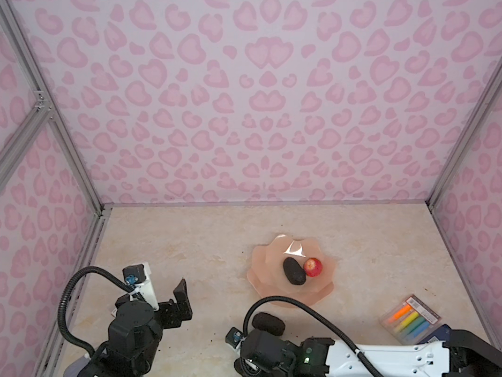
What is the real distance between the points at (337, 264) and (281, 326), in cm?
28.5
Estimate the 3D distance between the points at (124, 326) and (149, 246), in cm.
63.4
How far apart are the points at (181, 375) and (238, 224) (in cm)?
51.7
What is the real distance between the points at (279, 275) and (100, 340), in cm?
52.0
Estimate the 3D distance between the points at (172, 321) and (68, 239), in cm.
62.5
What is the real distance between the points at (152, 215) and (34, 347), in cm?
52.3
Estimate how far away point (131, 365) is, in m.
0.539
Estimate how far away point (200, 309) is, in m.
0.987
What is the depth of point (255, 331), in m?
0.651
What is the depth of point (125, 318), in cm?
53.6
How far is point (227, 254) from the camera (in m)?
1.102
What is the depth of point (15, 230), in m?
0.866
